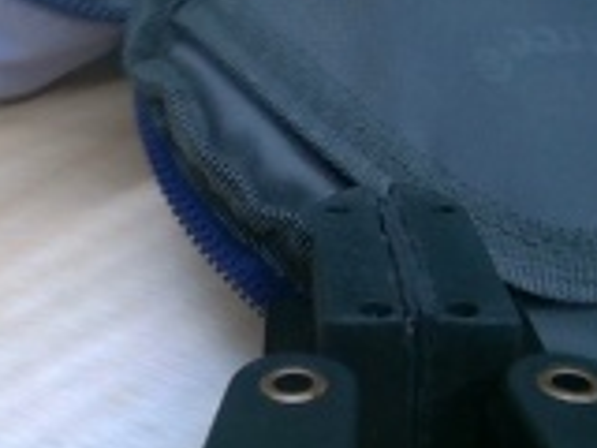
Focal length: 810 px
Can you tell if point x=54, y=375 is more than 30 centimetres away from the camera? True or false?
false
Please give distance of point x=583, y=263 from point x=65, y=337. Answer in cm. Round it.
8 centimetres
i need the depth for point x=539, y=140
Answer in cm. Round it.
The depth is 14 centimetres.
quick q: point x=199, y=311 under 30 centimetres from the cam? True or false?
true
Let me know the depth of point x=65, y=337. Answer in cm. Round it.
It's about 14 centimetres away.
